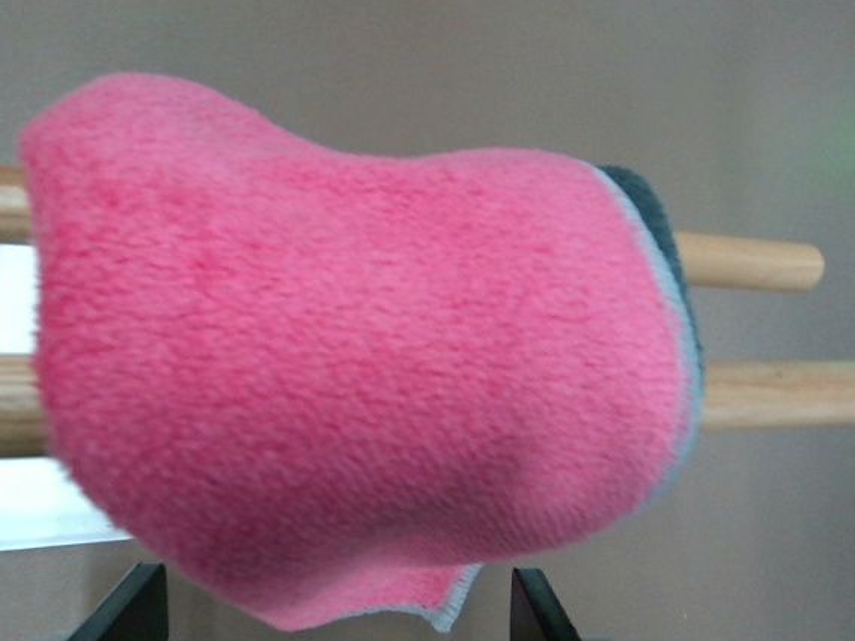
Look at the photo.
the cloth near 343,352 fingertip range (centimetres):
11
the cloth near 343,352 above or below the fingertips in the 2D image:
above
